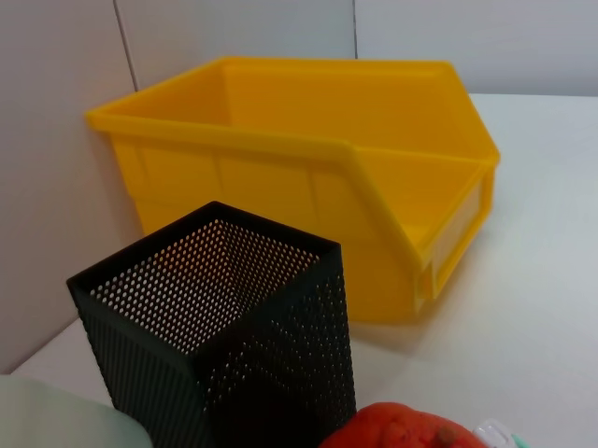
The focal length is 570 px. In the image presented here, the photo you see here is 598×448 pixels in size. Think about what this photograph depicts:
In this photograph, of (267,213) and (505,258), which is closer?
(267,213)

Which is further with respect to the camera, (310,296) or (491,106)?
(491,106)

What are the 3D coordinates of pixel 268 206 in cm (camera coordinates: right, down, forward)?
(-1.3, -1.1, 31.8)

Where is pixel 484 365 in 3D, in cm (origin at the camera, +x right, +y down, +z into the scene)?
(9.8, 7.1, 29.3)

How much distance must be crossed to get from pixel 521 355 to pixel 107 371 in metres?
0.205

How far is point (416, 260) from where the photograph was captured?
27.7cm

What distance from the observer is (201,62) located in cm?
44.9

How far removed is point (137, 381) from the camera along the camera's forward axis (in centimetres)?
19.9

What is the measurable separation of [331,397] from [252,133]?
0.136 m

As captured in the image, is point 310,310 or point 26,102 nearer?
point 310,310

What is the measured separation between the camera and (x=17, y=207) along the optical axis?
31.8 centimetres

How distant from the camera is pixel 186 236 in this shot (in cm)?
23.9

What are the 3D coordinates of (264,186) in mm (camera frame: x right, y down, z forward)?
(-15, -22, 310)

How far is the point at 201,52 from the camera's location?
17.62 inches

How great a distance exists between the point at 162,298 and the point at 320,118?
22.1 cm

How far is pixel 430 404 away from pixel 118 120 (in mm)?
235

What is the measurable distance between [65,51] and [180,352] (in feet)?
0.791

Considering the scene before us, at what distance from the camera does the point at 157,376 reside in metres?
0.184

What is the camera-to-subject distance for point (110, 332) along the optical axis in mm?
196

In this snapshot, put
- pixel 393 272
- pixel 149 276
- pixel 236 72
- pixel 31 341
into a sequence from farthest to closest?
pixel 236 72, pixel 31 341, pixel 393 272, pixel 149 276

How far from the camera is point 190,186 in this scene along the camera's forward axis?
13.52 inches

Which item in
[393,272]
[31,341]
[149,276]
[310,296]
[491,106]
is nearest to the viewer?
[310,296]

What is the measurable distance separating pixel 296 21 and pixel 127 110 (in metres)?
0.278
